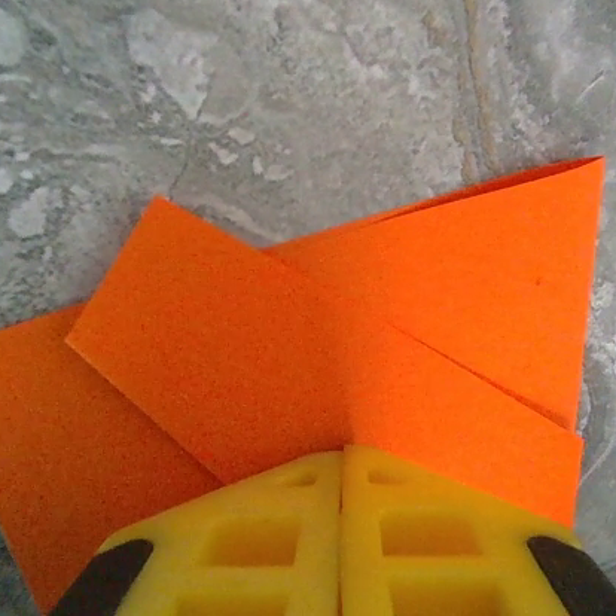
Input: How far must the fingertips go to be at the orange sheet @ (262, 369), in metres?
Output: 0.03 m.
